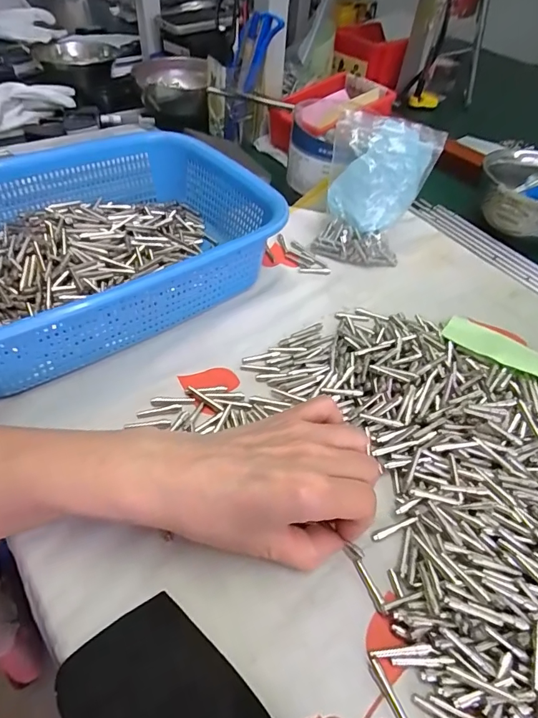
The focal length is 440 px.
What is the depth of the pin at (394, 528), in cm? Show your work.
Edge pixels: (371, 539), (417, 518)
Actual span ~ 2.9 cm
Span in the image = sqrt((417 - 371)**2 + (539 - 518)**2) = 51 px
Distance = focal length * actual span / span in the image = 440 * 2.9 / 51 = 25.0 cm
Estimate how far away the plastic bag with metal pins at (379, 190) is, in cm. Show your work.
Edge pixels: (397, 118), (360, 266)
Actual span ~ 14.3 cm
Span in the image = sqrt((397 - 360)**2 + (266 - 118)**2) = 153 px
Distance = focal length * actual span / span in the image = 440 * 14.3 / 153 = 41.1 cm
